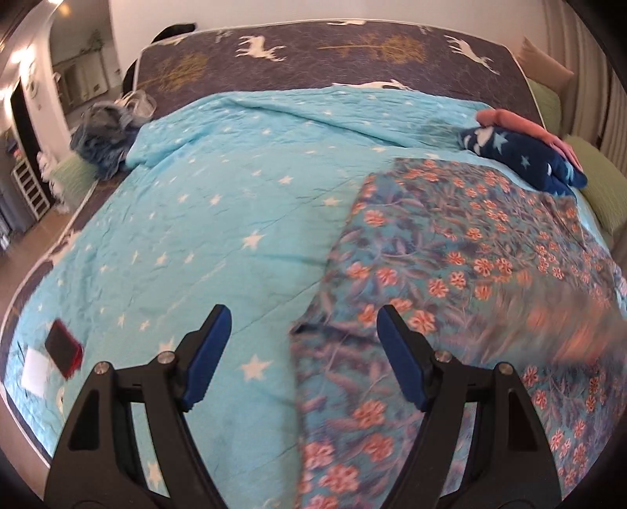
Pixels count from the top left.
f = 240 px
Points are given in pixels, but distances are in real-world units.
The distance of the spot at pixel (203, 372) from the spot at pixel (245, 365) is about 8.4 cm.
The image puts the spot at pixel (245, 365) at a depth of 15.4 cm.
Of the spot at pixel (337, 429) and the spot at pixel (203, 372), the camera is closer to the spot at pixel (203, 372).
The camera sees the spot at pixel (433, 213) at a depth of 23.5 cm.
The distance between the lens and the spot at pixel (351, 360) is 14.1 cm.
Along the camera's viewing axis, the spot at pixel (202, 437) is 11.7 cm out.
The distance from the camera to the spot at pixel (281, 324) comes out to 17.4 cm.
